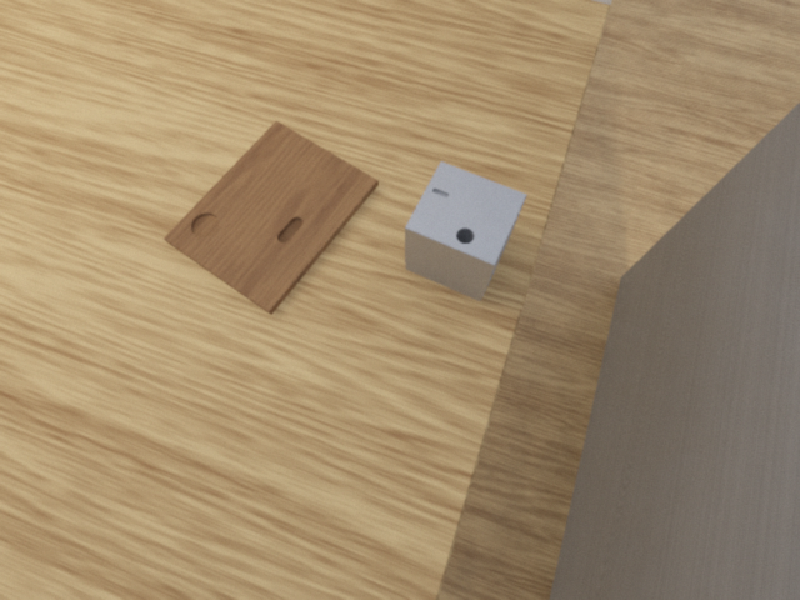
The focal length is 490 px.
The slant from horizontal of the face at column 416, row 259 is 90 deg.
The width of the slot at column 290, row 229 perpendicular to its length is 0.5 inches.
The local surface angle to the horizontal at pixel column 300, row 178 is 0 deg.
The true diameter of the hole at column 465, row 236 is 0.5 inches.
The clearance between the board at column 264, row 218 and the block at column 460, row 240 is 2.5 inches.
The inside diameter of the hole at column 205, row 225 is 1.0 inches.
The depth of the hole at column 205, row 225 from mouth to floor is 0.2 inches.
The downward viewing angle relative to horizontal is 69 deg.
